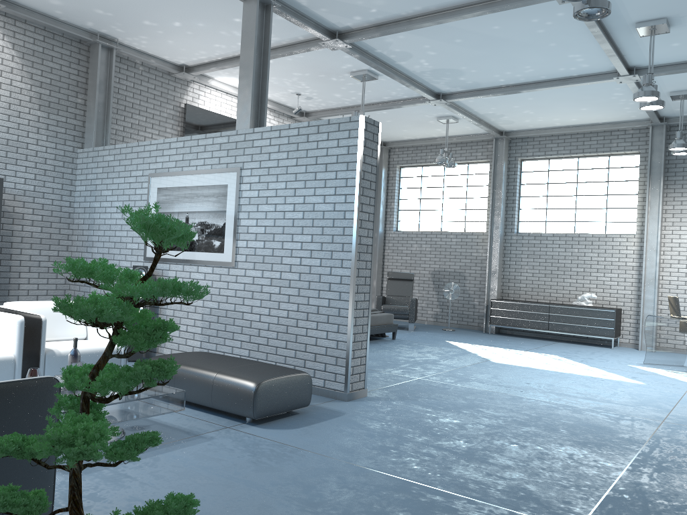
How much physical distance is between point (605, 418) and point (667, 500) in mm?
1907

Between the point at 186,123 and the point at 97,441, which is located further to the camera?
the point at 186,123

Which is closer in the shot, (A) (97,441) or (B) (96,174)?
(A) (97,441)

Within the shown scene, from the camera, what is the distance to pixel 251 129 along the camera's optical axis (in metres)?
5.98

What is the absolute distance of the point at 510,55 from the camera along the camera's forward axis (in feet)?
25.2

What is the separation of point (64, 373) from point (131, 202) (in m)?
5.54

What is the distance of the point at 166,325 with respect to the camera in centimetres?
192

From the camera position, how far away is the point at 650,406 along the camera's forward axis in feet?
18.7

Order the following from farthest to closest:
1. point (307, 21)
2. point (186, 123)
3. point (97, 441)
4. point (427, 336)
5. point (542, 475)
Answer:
1. point (427, 336)
2. point (186, 123)
3. point (307, 21)
4. point (542, 475)
5. point (97, 441)

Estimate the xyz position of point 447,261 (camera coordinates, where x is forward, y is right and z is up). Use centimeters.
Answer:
(1265, 220, -8)

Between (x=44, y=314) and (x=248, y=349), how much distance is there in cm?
185

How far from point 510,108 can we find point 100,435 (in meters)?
9.78

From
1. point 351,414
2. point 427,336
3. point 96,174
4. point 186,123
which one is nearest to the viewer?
point 351,414

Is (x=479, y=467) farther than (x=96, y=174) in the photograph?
No

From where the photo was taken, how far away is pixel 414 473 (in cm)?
344

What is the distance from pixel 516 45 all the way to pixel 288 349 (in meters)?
4.70

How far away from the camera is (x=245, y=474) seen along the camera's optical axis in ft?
10.8

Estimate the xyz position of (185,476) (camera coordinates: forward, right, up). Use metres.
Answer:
(3.20, -0.85, -1.18)

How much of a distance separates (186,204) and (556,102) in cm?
633

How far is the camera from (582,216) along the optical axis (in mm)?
11282

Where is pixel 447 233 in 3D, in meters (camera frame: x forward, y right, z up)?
(12.66, 2.22, 0.51)

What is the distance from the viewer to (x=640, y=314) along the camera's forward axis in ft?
34.3

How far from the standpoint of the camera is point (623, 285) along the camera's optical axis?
10.6 m
